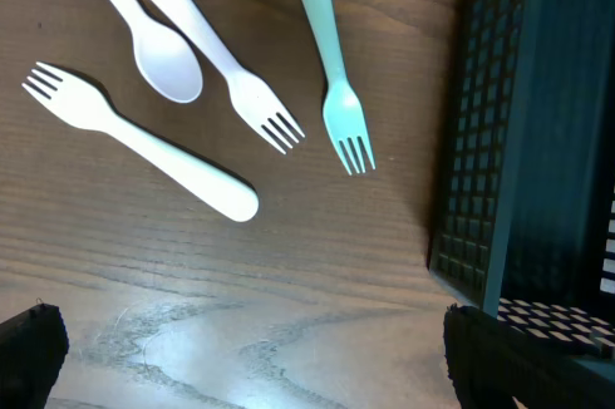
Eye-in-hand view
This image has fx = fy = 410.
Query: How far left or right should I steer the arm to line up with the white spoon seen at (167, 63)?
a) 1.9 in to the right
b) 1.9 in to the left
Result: b
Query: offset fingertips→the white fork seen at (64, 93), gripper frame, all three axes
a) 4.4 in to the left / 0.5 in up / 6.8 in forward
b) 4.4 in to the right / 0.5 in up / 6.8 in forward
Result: a
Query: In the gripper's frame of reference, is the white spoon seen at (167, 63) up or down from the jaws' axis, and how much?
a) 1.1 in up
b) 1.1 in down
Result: a
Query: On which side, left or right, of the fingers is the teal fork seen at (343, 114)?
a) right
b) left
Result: a
